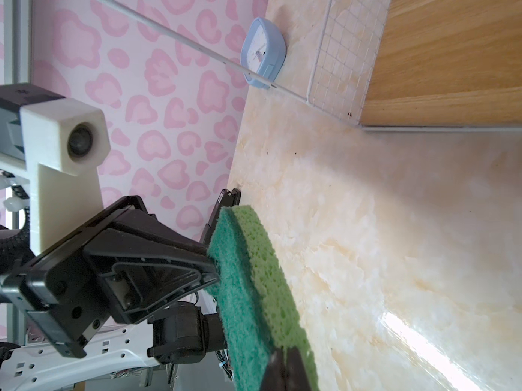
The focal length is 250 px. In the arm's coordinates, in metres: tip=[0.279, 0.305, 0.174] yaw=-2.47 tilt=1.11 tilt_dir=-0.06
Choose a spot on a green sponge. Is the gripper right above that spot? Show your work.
Green sponge: at (251, 293)
Going straight down, the gripper lands at: (472, 318)
Offset right in the picture ≈ -0.026 m
Offset up in the picture ≈ 0.022 m
Picture right, in the arm's axes = (cos(yaw), sin(yaw)) = (cos(-2.47), sin(-2.47)) = (-0.783, -0.622)
Picture up, in the arm's axes = (-sin(yaw), cos(yaw)) = (0.622, -0.783)
Move = offset right × picture right + offset up × picture up = -0.026 × (-0.783, -0.622) + 0.022 × (0.622, -0.783) = (0.034, -0.001) m
Goal = tip + move = (0.279, 0.305) + (0.034, -0.001) = (0.313, 0.304) m
Length of the move = √(0.034² + (-0.001)²) = 0.034 m
Lined up (within 0.02 m)? 0.034 ≥ 0.02, so no
